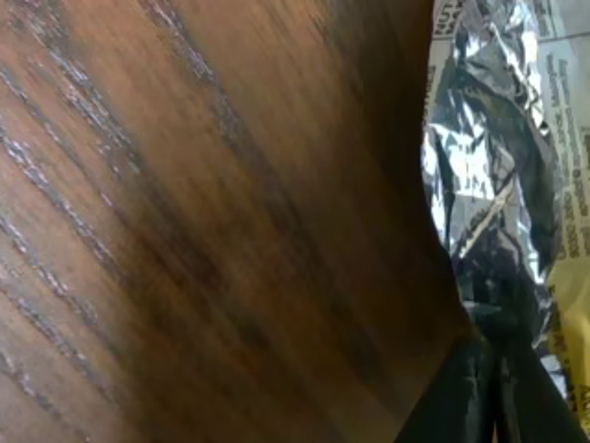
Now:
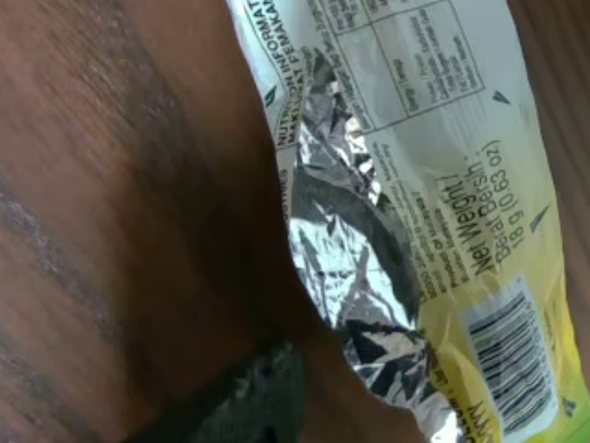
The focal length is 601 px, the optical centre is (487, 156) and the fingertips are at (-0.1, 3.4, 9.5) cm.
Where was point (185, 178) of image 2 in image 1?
[374, 46]
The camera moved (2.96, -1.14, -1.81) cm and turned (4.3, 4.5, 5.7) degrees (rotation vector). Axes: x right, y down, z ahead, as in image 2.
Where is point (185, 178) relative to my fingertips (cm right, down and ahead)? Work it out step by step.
Same point in image 1: (374, 46)
Lens distortion: small
With the camera's turn undone = (374, 46) rotated by (-4.3, -4.5, -5.7) degrees = (317, 105)
Shift in x = 317 - 185 = 132 px
Pixels from centre = 317 - 487 = -170 px
Depth = (focal length * move right - pixels from centre * move ahead) / shift = (601 * 2.96 - (-170) * (-1.81)) / 132 = (1778.96 - 307.7) / 132 = 1471.26 / 132 = 11.1 cm
Right of the camera = (x - centre x) * depth / focal length = (185 - 487) * 11.1 / 601 = -5.6 cm
Down from the camera = (y - centre y) * depth / focal length = (178 - 156) * 11.1 / 601 = 0.4 cm
Offset = (right, down, depth) - fingertips = (-5.6, 0.4, 11.1) - (-0.1, 3.4, 9.5) = (-5.5, -3.0, 1.6) cm
Between the fingers? no
